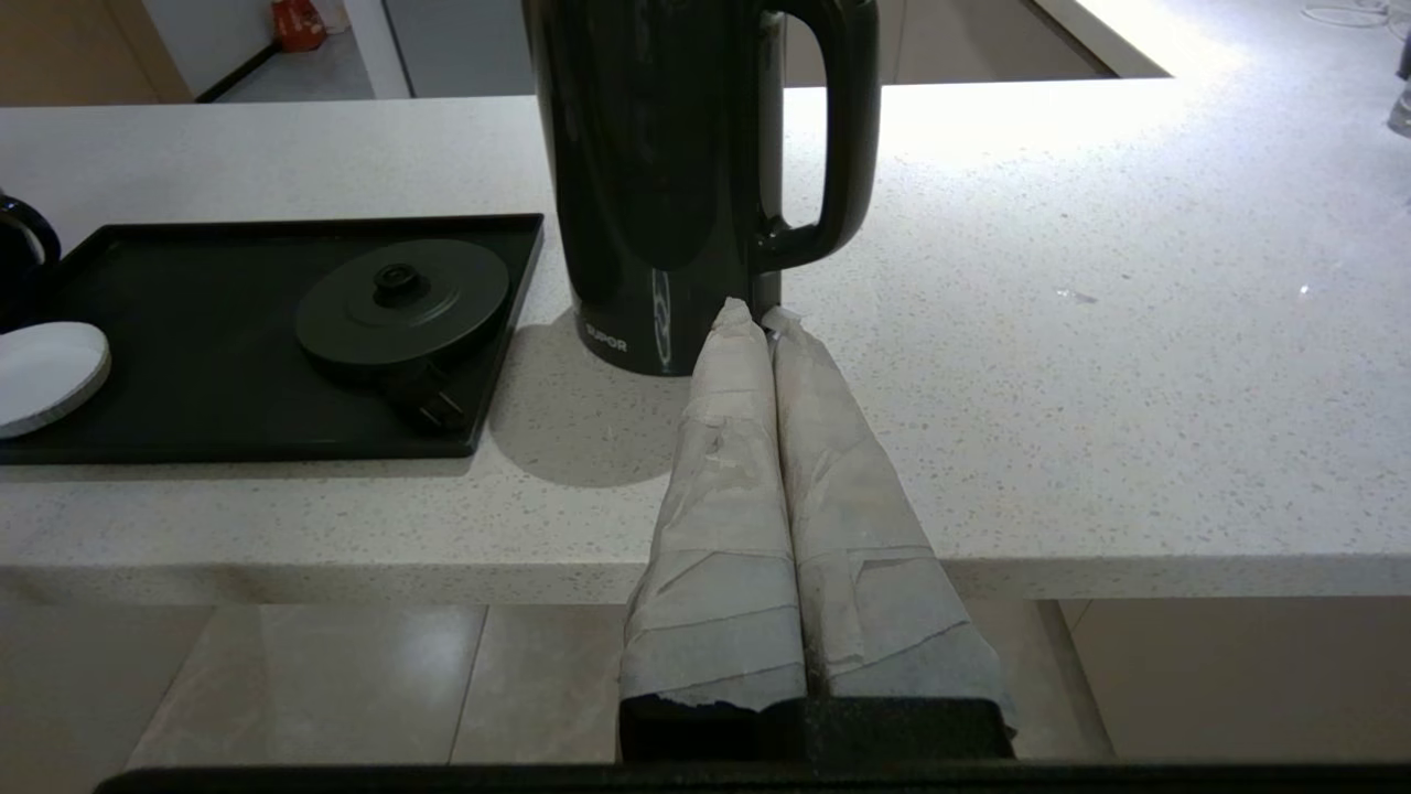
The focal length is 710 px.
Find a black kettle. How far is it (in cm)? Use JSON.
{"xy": [658, 70], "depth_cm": 30.8}
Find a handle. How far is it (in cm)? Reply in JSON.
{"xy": [854, 67], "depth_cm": 29.3}
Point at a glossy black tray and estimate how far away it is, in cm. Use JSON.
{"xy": [189, 288], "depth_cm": 50.6}
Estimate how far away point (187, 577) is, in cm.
35.4
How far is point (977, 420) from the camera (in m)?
0.398
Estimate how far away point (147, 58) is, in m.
2.528
